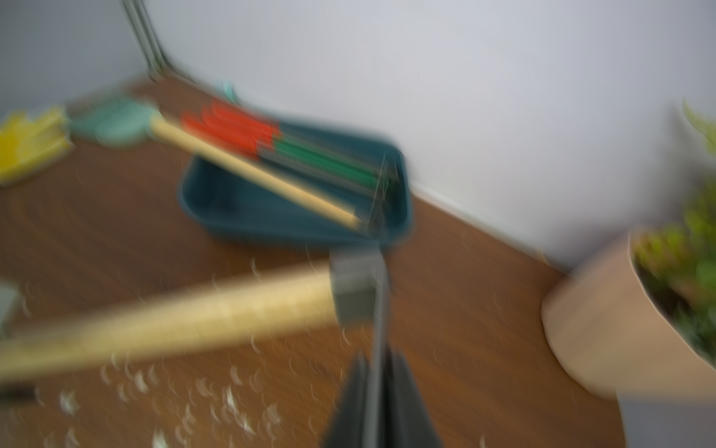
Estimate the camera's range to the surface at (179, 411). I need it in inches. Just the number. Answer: 11.2
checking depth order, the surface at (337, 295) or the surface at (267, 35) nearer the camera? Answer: surface at (337, 295)
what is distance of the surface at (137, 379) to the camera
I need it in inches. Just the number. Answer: 11.6
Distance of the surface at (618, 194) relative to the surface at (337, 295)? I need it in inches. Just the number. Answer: 21.0
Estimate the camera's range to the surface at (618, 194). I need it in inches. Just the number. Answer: 16.6
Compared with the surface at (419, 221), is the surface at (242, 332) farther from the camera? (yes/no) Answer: no
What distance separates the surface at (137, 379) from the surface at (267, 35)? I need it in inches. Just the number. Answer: 22.3
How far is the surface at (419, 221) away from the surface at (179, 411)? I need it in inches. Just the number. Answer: 17.7
